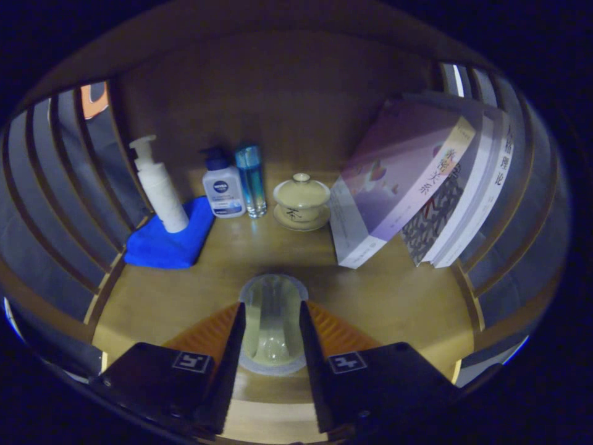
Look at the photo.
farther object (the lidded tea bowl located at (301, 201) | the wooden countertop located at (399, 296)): The lidded tea bowl
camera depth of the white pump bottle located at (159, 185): 223 millimeters
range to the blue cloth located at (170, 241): 246 millimeters
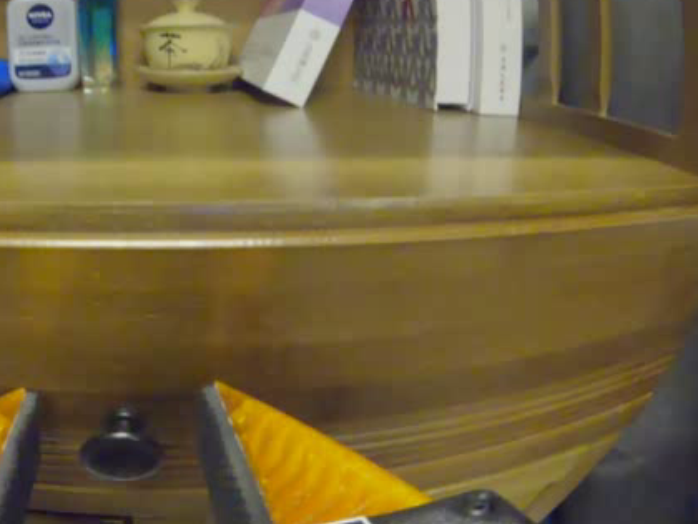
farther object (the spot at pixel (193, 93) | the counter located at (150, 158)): The spot at pixel (193, 93)
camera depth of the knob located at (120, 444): 130 millimeters
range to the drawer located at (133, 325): 133 millimeters
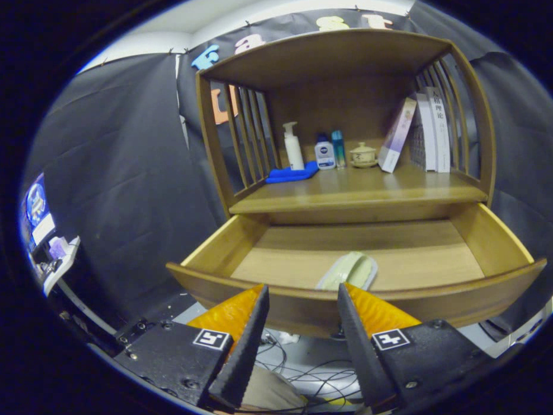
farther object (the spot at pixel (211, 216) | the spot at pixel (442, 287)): The spot at pixel (211, 216)
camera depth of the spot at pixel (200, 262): 290 millimeters
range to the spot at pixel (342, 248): 362 millimeters
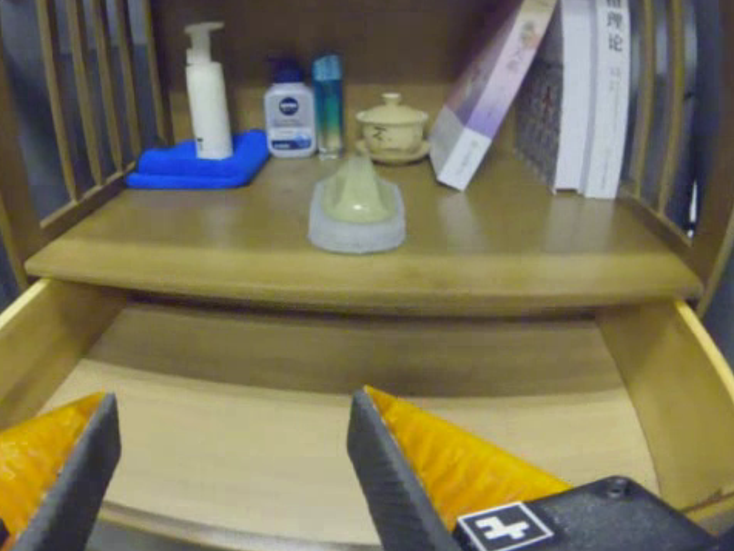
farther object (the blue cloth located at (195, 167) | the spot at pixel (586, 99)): The blue cloth located at (195, 167)
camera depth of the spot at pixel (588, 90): 404 millimeters
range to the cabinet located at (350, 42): 525 millimeters
